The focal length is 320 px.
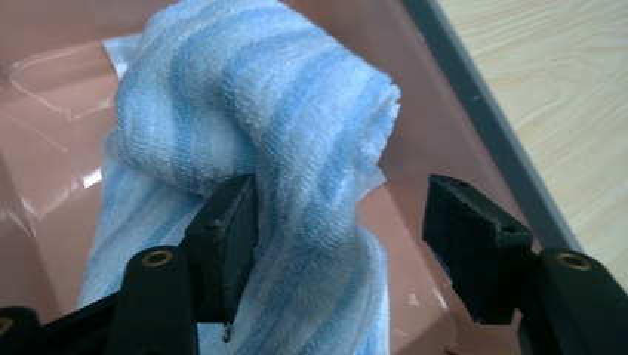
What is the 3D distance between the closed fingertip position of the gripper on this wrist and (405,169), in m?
0.08

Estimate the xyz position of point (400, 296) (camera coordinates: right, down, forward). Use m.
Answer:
(0.050, 0.069, 0.187)

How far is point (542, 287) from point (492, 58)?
252mm

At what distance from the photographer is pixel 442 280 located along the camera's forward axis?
19.0cm

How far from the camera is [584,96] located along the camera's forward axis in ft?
0.91

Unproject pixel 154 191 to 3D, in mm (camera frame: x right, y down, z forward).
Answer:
(-61, 5, 123)

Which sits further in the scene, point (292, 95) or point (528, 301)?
point (292, 95)

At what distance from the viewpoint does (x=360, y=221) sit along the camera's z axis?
0.19 meters

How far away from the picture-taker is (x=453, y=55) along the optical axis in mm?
127

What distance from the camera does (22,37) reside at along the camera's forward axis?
15.3 centimetres

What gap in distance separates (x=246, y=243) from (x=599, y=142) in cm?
31.6

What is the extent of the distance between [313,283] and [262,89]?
0.06m

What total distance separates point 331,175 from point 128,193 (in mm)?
85

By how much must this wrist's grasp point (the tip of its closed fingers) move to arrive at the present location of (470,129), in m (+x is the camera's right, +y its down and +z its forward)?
(0.055, -0.028, 0.019)

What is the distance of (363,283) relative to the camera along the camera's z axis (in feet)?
0.34

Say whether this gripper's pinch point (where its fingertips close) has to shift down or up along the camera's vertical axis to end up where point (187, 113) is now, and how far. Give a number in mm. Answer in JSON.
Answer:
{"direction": "up", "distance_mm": 28}

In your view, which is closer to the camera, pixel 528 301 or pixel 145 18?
pixel 528 301

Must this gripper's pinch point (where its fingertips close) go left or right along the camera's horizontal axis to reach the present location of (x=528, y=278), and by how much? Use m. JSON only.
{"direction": "right", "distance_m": 0.035}

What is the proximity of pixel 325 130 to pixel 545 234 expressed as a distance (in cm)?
9.5

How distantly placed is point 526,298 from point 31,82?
226mm

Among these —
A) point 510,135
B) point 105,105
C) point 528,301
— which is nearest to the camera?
point 528,301

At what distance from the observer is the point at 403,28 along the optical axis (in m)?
0.14

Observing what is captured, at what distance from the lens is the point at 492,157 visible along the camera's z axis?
0.423ft

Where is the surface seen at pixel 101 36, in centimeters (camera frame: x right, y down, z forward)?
(-11.4, -7.6, 17.0)

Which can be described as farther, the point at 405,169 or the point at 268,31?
the point at 405,169

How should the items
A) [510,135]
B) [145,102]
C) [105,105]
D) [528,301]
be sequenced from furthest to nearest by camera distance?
[105,105] > [510,135] > [145,102] > [528,301]

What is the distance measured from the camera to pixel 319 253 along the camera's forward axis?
9.0 cm
